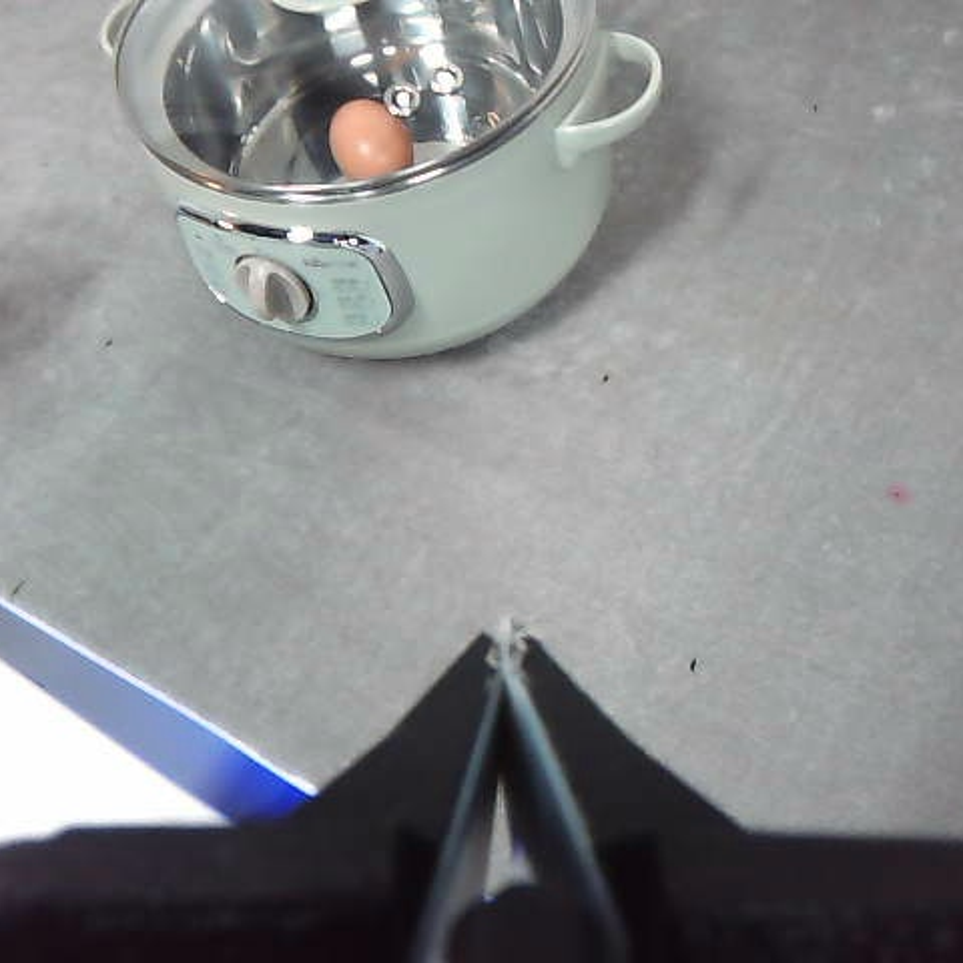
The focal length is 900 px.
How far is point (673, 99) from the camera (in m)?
0.584
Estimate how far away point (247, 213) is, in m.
0.412
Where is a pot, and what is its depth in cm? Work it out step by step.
Pixel: (460, 223)
Edges: (161, 179), (610, 179)
Size in pixels = 610 - 161 = 449 px
True size ≈ 22.5 cm
Distance from the camera = focal length · true size / size in pixels = 900 · 22.5 / 449 = 45.1 cm
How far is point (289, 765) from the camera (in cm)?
40.9
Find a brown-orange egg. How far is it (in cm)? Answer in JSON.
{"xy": [372, 137], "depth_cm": 47.7}
